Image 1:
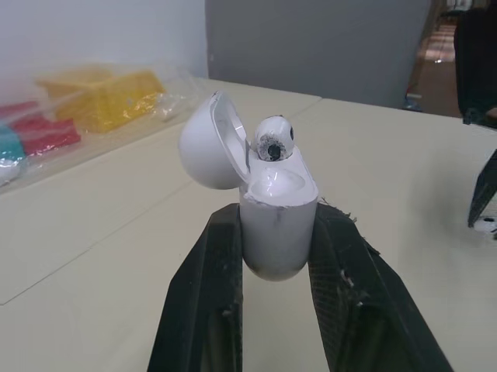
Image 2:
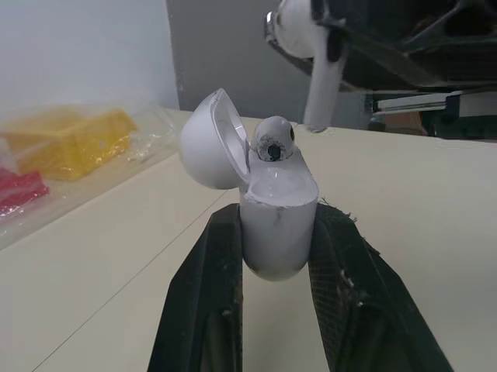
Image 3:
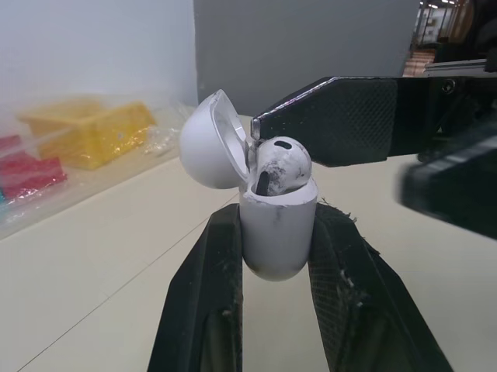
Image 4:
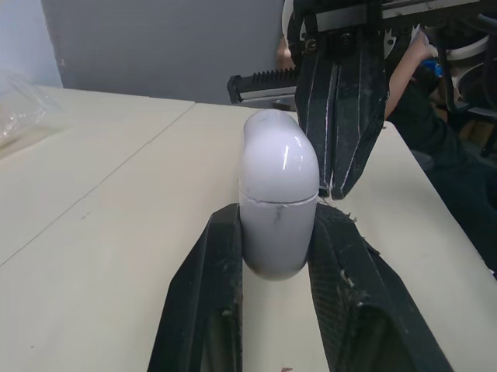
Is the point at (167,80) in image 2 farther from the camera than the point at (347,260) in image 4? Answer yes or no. Yes.
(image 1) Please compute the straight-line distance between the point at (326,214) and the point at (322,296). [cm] 2 cm.
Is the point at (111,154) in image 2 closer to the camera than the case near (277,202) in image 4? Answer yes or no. No.
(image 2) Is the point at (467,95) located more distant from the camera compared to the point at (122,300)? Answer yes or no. No.
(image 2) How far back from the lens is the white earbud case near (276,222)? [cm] 7 cm.
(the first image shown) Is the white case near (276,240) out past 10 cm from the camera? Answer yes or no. No.
